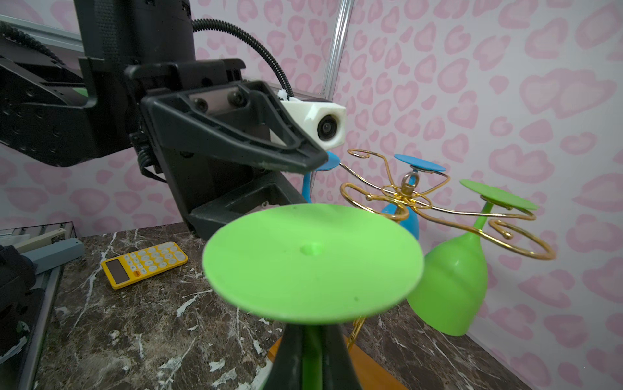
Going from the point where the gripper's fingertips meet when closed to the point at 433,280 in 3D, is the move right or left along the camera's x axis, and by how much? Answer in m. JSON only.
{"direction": "right", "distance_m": 0.157}

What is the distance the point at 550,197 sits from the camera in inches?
16.54

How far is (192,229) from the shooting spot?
140 mm

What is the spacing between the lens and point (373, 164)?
71.8 cm

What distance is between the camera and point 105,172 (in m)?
0.551

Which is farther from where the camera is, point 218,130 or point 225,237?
point 218,130

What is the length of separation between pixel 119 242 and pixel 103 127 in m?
0.488

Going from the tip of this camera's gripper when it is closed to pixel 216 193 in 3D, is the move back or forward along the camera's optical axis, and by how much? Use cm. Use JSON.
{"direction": "forward", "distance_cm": 4.8}

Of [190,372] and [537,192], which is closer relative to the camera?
[190,372]

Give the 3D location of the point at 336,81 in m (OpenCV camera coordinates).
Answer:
(0.100, -0.396, 0.807)

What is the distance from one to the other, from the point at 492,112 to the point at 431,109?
0.427ft

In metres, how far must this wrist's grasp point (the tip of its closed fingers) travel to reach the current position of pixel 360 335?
0.430

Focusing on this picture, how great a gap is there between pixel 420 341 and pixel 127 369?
439 millimetres

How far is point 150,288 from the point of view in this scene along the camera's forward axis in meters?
0.439

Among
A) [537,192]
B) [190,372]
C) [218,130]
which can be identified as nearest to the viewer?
[190,372]

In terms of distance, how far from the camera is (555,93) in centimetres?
40.9

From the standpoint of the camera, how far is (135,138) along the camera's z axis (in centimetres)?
15.9

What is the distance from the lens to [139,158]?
0.520ft

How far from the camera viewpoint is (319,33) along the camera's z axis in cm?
72.9

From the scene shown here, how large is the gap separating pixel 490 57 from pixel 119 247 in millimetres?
933

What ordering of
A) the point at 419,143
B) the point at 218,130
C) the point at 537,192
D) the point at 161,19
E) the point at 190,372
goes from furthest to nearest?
the point at 419,143 → the point at 537,192 → the point at 161,19 → the point at 218,130 → the point at 190,372

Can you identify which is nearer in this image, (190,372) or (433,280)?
(190,372)

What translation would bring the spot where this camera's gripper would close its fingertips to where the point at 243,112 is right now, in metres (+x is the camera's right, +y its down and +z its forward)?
(-0.036, -0.094, 0.029)

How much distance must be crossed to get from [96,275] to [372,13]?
957mm

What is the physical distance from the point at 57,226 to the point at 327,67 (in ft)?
2.905

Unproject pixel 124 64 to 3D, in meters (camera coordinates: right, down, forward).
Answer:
(-0.128, -0.085, 0.151)

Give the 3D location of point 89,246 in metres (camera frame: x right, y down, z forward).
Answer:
(-0.505, 0.108, 0.498)
